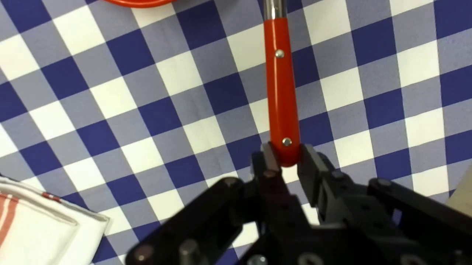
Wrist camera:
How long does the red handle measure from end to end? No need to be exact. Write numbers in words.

Ninety millimetres.

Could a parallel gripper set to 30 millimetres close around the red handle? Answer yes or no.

Yes.

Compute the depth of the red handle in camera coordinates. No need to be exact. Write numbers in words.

One hundred sixty-two millimetres.

